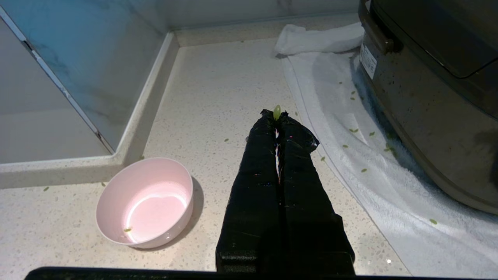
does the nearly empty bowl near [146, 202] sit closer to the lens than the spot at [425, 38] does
No.

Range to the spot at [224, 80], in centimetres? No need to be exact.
About 52 centimetres.

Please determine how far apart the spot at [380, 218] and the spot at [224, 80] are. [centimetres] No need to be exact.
About 37 centimetres.

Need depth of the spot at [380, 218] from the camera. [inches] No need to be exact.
About 12 inches.

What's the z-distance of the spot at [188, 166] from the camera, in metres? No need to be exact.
About 0.38 metres.

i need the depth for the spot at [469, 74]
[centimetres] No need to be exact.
About 21 centimetres.

